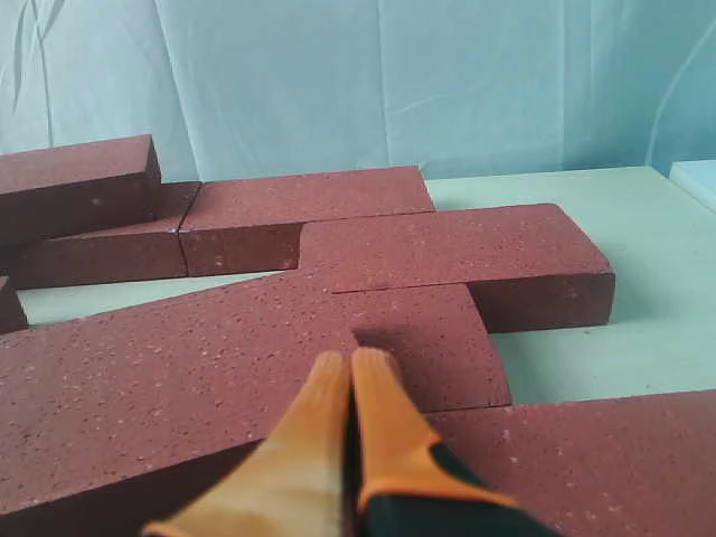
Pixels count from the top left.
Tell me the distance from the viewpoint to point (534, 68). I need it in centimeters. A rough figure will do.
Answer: 67 cm.
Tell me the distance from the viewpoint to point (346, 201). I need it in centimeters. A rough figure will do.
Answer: 54 cm.
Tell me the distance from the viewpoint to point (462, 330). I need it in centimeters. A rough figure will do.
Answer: 36 cm.
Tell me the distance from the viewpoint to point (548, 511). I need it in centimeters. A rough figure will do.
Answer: 25 cm.
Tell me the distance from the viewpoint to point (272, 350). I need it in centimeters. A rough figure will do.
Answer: 27 cm.
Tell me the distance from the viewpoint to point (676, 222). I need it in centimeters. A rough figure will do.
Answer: 57 cm.
